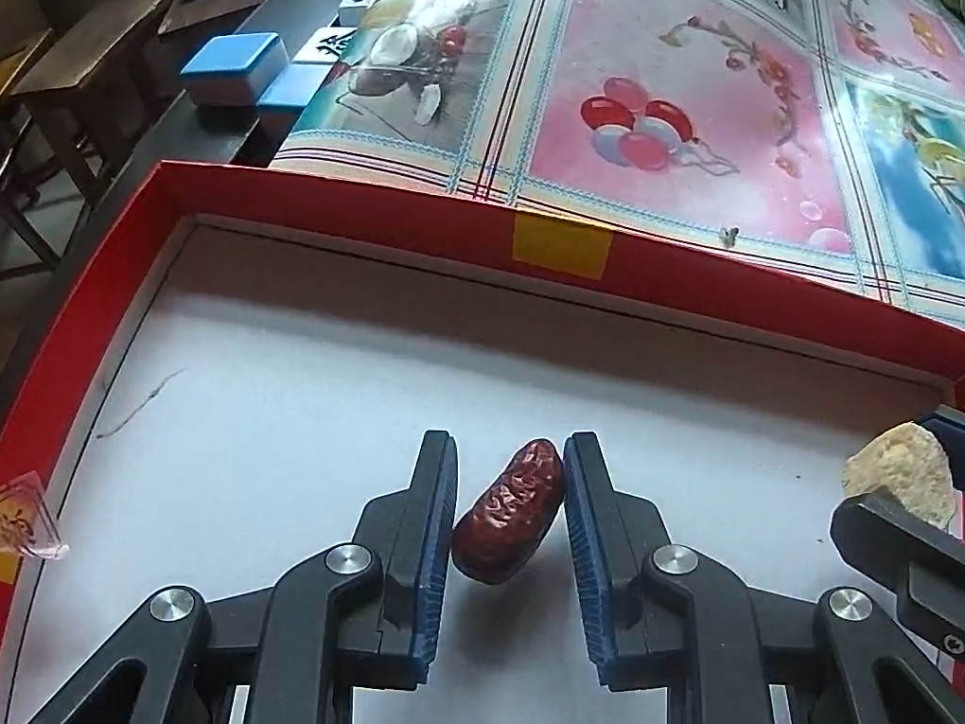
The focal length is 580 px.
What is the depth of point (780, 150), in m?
0.218
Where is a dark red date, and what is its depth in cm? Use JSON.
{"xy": [505, 525], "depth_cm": 10.3}
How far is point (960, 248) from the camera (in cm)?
19.1
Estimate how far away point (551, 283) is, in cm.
15.9
